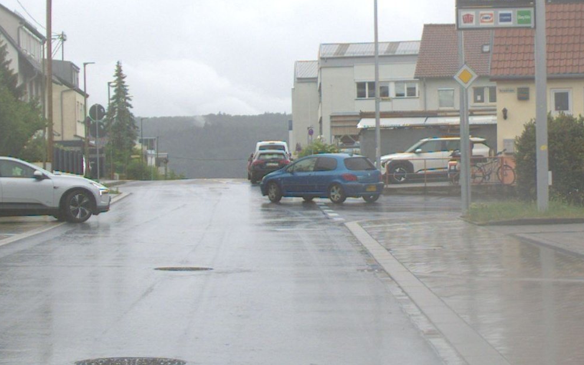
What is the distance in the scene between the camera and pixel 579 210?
131ft

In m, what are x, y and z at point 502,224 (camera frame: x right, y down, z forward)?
(3.98, 0.79, 38.04)

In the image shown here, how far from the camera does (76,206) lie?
1803 inches

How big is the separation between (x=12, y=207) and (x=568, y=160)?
1283 cm

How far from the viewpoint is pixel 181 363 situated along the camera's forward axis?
1490 centimetres

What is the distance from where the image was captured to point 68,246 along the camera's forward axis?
45.5 m

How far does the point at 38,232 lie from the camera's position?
37298 mm

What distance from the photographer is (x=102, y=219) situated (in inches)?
1804

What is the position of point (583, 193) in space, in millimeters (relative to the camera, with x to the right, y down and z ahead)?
(6782, 240, 47017)

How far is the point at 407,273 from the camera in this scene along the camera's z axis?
25533 mm

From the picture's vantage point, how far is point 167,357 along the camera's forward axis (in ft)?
49.9

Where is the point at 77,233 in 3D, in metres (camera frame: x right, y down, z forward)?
(-4.85, 1.13, 45.60)

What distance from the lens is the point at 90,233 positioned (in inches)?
1800
